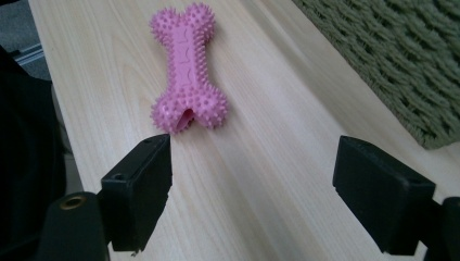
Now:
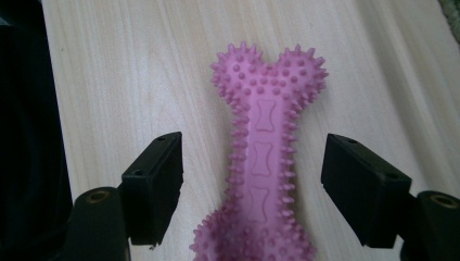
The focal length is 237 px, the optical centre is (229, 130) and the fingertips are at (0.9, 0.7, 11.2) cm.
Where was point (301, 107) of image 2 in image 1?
[204, 31]
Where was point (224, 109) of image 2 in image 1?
[161, 50]
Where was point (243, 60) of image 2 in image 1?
[165, 13]
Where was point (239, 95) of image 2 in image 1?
[165, 31]
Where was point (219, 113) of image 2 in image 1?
[161, 58]
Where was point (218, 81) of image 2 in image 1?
[153, 29]
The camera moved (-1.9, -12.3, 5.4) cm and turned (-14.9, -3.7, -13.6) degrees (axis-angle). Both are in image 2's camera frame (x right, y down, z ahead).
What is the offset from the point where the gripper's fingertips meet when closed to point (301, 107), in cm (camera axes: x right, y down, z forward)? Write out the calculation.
In image 1: (204, 31)
Lens distortion: small
Corrected for the turn = (204, 31) rotated by (14.9, 3.7, 13.6) degrees = (252, -53)
Shift in y = -53 − 107 = -160 px
Pixels from centre = -53 − 130 = -183 px
Depth = (focal length × move down − pixels from centre × move ahead) ÷ shift = (237 × (-12.3) − (-183) × 5.4) ÷ (-160) = (-2915.1 − (-988.2)) ÷ (-160) = -1926.9 ÷ (-160) = 12.0 cm
Right of the camera = (x − centre x) × depth ÷ focal length = (301 − 229) × 12.0 ÷ 237 = 3.6 cm
Down from the camera = (y − centre y) × depth ÷ focal length = (107 − 130) × 12.0 ÷ 237 = -1.2 cm
Offset = (right, down, depth) − fingertips = (3.6, -1.2, 12.0) − (0.9, 0.7, 11.2) = (2.7, -1.9, 0.8) cm
Between the fingers? maybe
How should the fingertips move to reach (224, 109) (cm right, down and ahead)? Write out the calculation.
In image 1: (161, 50)
Lens distortion: small
Corrected for the turn = (161, 50) rotated by (14.9, 3.7, 13.6) degrees = (200, -39)
Shift in y = -39 − 109 = -148 px
Pixels from centre = -39 − 130 = -169 px
Depth = (focal length × move down − pixels from centre × move ahead) ÷ shift = (237 × (-12.3) − (-169) × 5.4) ÷ (-148) = (-2915.1 − (-912.6)) ÷ (-148) = -2002.5 ÷ (-148) = 13.5 cm
Right of the camera = (x − centre x) × depth ÷ focal length = (224 − 229) × 13.5 ÷ 237 = -0.3 cm
Down from the camera = (y − centre y) × depth ÷ focal length = (109 − 130) × 13.5 ÷ 237 = -1.2 cm
Offset = (right, down, depth) − fingertips = (-0.3, -1.2, 13.5) − (0.9, 0.7, 11.2) = (-1.2, -1.9, 2.3) cm
Between the fingers? no
